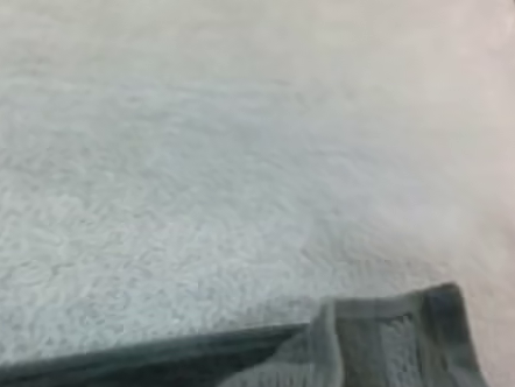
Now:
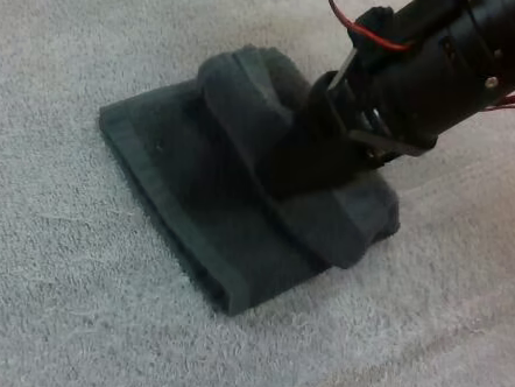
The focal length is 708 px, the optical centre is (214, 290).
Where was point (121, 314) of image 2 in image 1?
out of view
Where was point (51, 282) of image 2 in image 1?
out of view
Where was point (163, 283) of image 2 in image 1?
out of view
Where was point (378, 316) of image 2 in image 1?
out of view
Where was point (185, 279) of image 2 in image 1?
out of view
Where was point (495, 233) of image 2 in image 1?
out of view
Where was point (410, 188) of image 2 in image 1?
out of view
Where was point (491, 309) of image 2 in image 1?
out of view
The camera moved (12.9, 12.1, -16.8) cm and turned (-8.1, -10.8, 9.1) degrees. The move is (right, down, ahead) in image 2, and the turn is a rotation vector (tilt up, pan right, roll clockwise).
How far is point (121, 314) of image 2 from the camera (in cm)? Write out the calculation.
Match in image 1: out of view, so can't triangulate
Estimated depth ≈ 30.9 cm
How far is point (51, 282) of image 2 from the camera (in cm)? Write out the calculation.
Match in image 1: out of view, so can't triangulate
Estimated depth ≈ 30.3 cm
